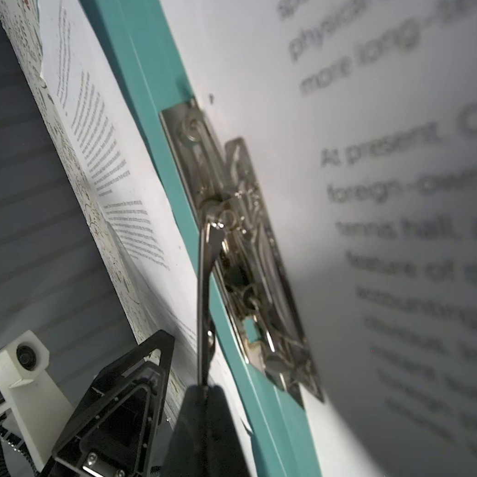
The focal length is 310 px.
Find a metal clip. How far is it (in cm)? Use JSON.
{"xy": [236, 246], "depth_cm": 8.6}
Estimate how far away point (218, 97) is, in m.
0.065
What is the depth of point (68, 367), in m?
0.613
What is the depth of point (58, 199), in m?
0.569
